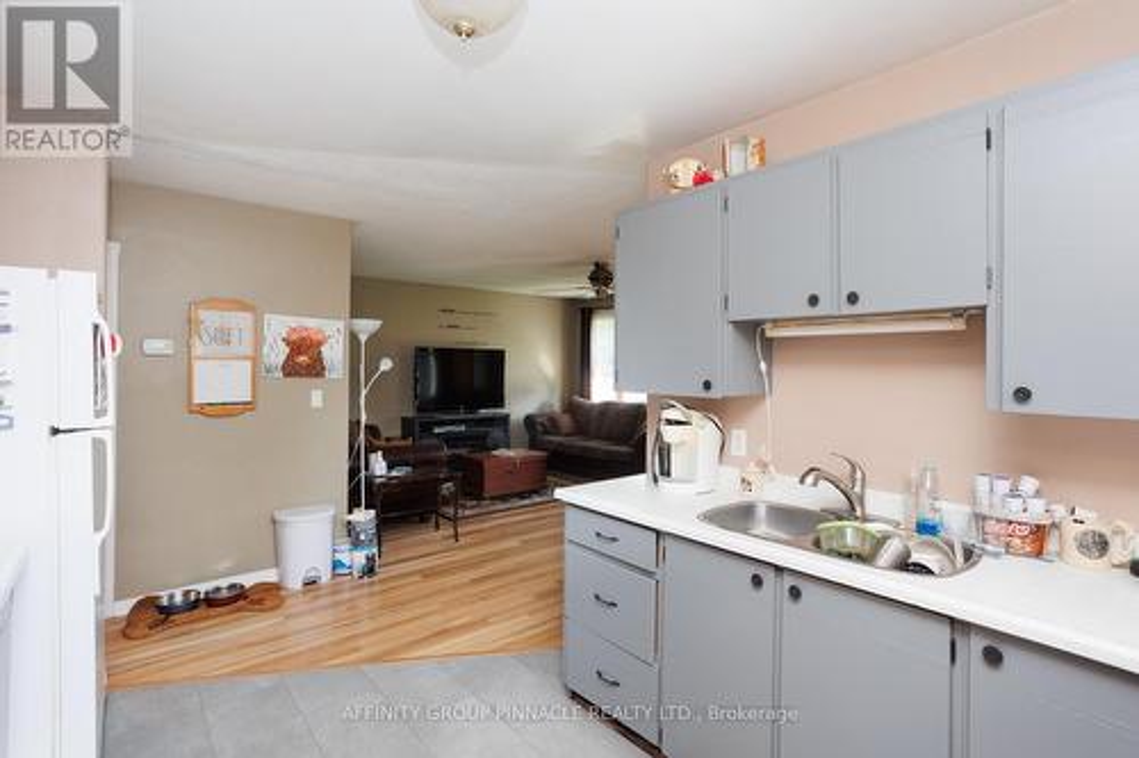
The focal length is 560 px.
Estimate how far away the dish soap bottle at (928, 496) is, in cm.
182.6
